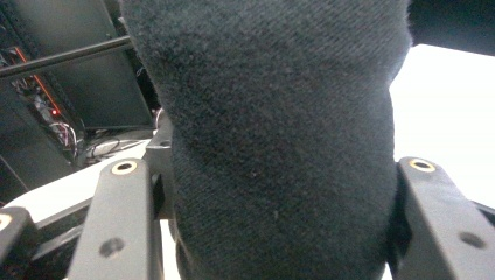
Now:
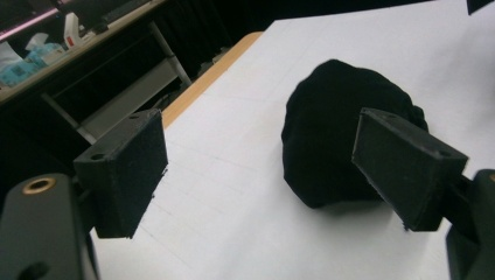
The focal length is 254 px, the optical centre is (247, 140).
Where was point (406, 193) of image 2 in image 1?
on the gripper
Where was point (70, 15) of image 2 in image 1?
out of view
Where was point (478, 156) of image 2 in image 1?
out of view
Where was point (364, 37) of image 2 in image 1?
out of view
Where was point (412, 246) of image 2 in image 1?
out of view
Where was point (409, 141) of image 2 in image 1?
on the gripper
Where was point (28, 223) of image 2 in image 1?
on the gripper
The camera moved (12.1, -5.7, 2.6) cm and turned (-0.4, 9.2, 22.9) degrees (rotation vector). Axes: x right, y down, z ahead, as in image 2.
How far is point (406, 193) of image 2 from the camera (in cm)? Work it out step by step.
In image 1: it moves with the camera, so can't triangulate
Depth ≈ 7.8 cm
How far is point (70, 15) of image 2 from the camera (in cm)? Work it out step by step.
In image 1: out of view, so can't triangulate
Depth ≈ 110.3 cm
